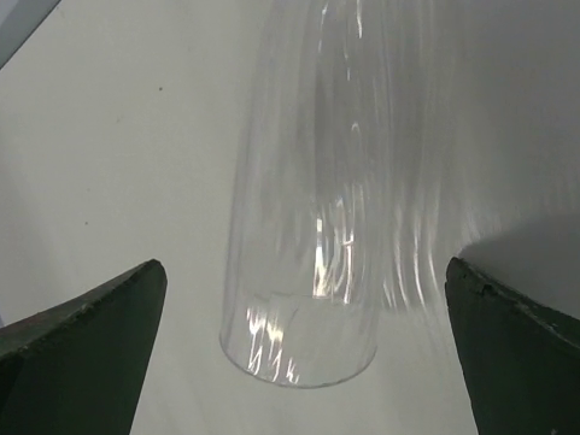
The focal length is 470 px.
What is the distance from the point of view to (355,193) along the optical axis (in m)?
0.165

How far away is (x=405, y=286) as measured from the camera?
16.4 centimetres

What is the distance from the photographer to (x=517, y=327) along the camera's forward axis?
97mm

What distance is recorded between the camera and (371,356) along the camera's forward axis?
0.617ft

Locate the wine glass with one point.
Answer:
(317, 153)

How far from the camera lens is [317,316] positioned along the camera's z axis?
203 mm

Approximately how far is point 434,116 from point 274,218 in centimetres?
8.7

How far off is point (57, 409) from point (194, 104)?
5.86 inches

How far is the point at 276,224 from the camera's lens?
200 millimetres

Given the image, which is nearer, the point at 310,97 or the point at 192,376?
the point at 310,97

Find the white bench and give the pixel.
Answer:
[148, 93]

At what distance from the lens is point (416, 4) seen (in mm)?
127

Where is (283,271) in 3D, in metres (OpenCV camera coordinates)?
(-0.002, 0.024, 0.208)

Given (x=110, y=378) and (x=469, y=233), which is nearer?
(x=110, y=378)

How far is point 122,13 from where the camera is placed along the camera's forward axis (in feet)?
0.740

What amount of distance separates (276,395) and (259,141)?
13.6cm

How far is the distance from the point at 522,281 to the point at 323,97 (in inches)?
3.39

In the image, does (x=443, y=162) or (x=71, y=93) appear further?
(x=71, y=93)

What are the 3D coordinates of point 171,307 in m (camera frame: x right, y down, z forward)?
(-0.072, 0.056, 0.297)
